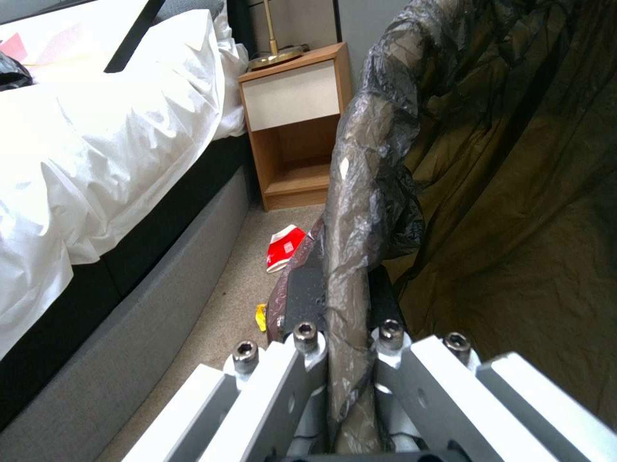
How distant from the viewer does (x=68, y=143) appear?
0.56 m

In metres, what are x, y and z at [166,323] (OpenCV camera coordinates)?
(-0.389, 0.187, 0.871)

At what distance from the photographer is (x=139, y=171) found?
71.1cm

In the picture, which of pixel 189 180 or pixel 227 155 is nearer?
pixel 189 180

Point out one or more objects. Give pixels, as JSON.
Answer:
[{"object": "bin", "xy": [360, 212]}]

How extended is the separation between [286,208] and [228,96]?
426mm

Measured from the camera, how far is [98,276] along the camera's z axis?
0.69 m

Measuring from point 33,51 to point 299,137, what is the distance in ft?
3.31

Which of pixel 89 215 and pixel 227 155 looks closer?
pixel 89 215

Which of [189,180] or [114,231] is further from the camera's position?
[189,180]

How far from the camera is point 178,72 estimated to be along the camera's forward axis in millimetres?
832

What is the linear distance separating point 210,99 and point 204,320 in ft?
1.62

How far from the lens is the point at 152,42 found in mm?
838

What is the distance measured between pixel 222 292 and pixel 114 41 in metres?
0.62

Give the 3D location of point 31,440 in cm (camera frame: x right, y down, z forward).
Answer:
(-50.8, 28.6, 57.5)

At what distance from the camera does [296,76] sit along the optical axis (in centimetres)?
113.4

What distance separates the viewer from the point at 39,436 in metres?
0.59

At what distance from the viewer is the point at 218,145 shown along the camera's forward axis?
1158 millimetres
